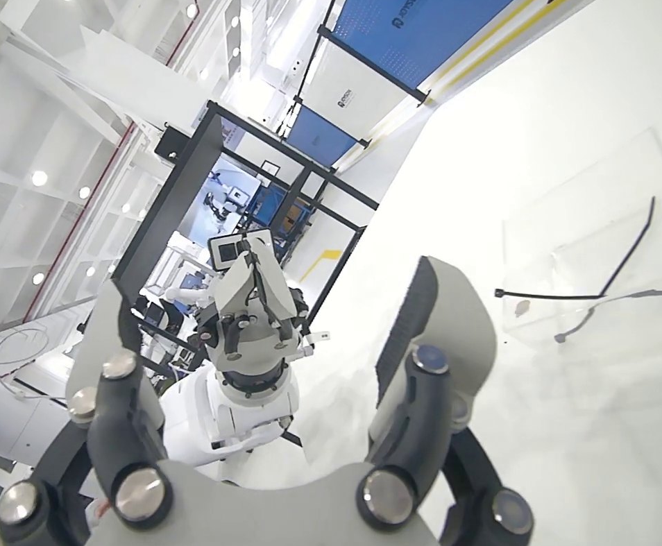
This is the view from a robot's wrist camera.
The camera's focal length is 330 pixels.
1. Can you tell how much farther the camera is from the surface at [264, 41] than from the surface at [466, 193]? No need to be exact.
393 centimetres.
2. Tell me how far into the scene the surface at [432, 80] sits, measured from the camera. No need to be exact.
238 centimetres.
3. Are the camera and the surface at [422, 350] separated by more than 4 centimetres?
Yes.
